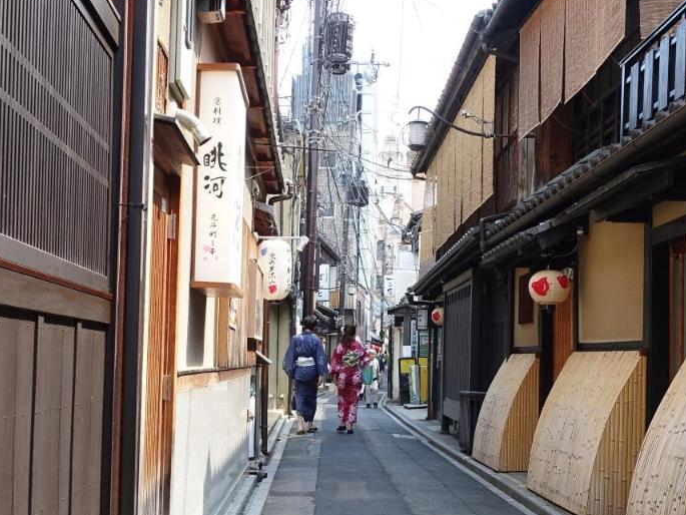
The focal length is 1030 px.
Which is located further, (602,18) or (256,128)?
(256,128)

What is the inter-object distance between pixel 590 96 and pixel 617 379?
5.97 metres

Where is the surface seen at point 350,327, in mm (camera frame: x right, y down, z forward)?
(155, 1497, 22179)

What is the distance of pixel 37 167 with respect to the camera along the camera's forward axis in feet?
13.9

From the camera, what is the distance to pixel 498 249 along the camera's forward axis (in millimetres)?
15464

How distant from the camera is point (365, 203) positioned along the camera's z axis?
47222mm

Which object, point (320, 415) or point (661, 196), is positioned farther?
point (320, 415)

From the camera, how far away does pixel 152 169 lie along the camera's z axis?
626cm

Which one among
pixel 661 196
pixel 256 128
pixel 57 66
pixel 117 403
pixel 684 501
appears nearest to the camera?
pixel 57 66

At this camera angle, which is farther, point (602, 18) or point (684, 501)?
point (602, 18)

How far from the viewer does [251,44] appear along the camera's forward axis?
10943 millimetres

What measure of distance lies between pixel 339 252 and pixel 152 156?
141 feet

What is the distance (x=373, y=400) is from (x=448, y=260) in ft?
62.1

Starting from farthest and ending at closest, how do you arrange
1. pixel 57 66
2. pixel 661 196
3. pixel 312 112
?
1. pixel 312 112
2. pixel 661 196
3. pixel 57 66

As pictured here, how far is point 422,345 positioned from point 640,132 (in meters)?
27.7

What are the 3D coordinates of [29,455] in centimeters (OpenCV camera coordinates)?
(-123, 78, 413)

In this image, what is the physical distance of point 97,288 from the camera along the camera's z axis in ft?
17.1

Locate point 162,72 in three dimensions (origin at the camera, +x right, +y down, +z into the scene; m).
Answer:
(-1.23, -1.27, 7.23)

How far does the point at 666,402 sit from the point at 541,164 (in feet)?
27.9

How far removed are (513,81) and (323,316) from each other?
23942 millimetres

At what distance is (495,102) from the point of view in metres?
18.6

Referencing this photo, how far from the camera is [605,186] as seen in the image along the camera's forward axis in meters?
10.6

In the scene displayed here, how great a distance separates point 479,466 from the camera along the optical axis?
16.3m
